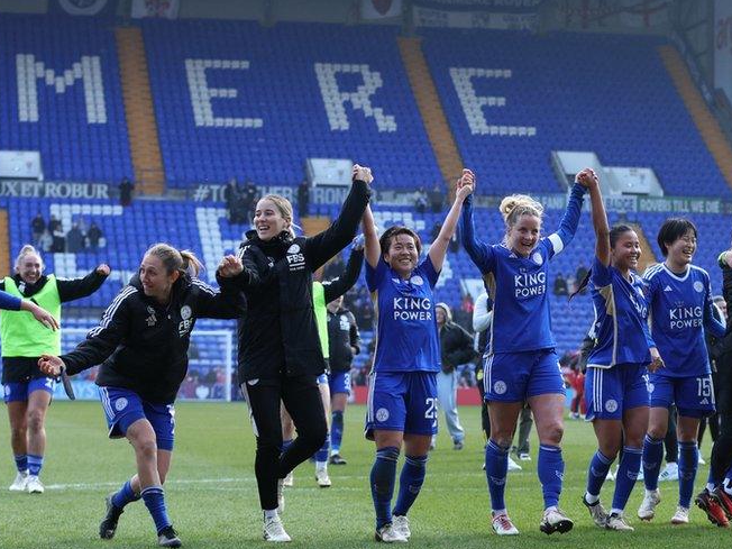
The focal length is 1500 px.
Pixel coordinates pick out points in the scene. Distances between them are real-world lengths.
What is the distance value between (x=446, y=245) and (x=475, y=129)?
4000 centimetres

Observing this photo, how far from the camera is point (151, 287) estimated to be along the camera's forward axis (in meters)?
8.97

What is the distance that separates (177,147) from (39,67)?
5783mm

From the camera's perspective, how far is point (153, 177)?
44841 millimetres

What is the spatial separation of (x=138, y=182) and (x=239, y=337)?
35988 mm

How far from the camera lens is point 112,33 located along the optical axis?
5023 cm

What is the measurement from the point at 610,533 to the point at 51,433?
14012 mm

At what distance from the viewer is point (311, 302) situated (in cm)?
919

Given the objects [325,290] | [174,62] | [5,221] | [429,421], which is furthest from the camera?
[174,62]

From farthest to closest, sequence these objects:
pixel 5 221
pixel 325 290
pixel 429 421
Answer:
pixel 5 221, pixel 325 290, pixel 429 421

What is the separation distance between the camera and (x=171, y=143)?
46359 mm

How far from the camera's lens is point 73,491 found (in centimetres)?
1283

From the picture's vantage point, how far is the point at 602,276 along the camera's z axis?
970 centimetres

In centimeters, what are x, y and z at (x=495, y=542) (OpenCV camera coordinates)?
(78, 161, 900)

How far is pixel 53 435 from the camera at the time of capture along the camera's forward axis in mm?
21671

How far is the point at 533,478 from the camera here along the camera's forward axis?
14084 millimetres

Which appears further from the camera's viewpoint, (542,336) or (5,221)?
(5,221)

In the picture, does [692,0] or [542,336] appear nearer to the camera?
[542,336]

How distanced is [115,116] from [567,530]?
3968 cm

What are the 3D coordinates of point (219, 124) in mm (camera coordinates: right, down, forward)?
(-4634, -4760, 47515)

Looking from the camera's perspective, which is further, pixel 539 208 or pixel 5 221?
pixel 5 221

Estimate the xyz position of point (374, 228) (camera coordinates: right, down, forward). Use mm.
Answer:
(53, -287, 9351)

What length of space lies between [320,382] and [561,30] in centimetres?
4186
